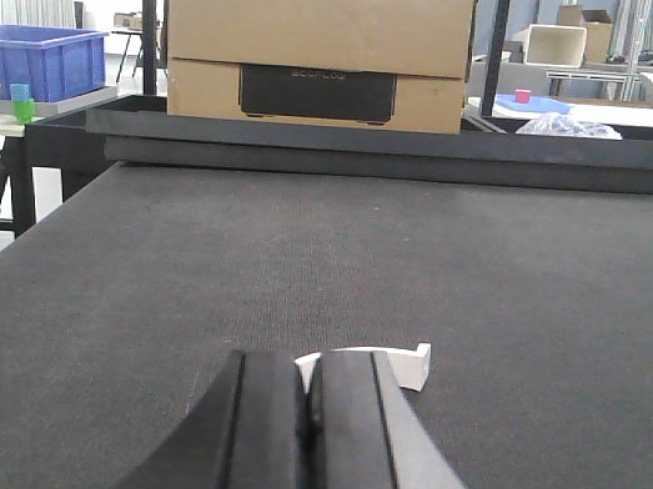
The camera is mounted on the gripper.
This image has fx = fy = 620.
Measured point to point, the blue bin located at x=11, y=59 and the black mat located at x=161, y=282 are 119 cm apart.
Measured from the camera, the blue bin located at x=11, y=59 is 145 cm away.
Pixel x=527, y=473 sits 36 cm from the camera.
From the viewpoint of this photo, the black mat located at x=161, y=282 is 56 cm away.
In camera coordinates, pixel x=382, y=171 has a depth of 98 cm.
